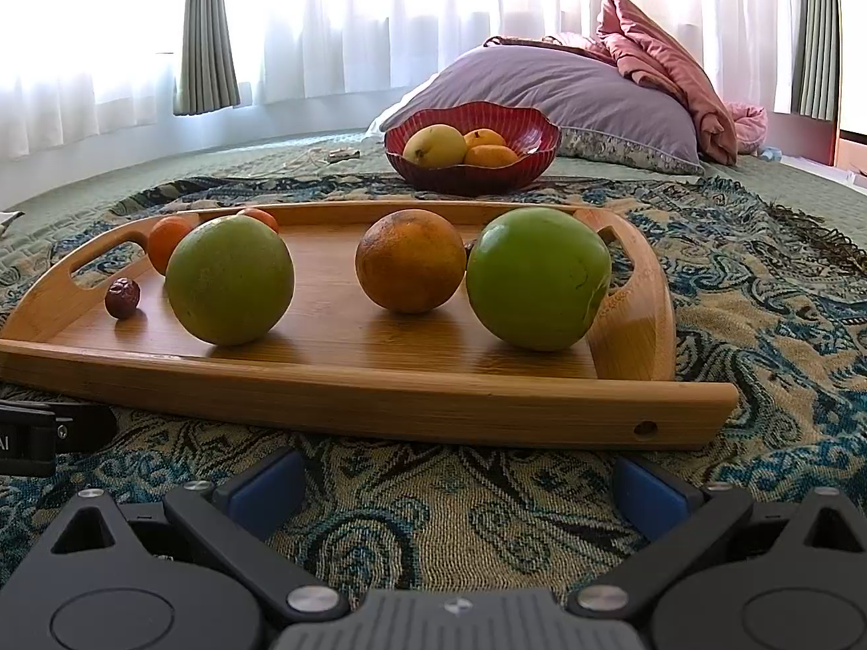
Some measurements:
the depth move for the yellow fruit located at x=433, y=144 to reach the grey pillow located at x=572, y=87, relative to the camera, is farther
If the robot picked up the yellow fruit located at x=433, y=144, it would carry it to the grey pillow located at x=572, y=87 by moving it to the right in the frame.
